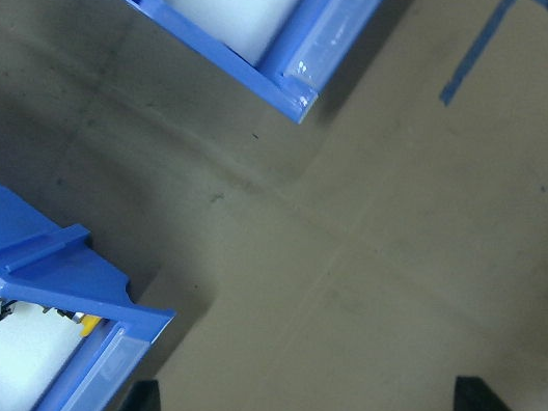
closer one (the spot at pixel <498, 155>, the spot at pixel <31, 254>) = the spot at pixel <31, 254>
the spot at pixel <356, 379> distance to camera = 43.2 centimetres
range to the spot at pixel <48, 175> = 42.2 centimetres
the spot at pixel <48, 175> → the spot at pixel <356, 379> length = 33.0 centimetres
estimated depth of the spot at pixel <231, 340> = 43.4 centimetres
